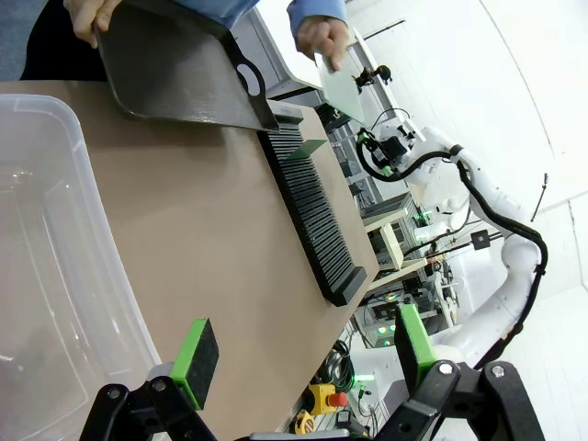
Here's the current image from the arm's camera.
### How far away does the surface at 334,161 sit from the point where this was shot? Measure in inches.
42.2 inches from the camera.

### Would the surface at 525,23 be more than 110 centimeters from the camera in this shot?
yes

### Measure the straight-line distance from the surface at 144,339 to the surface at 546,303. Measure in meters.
About 4.528 meters, straight-line.

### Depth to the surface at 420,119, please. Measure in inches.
Approximately 139.1 inches.

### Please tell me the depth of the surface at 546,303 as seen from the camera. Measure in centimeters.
That's 324.1 centimeters.

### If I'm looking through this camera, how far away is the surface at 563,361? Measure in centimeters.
It's 244.0 centimeters away.

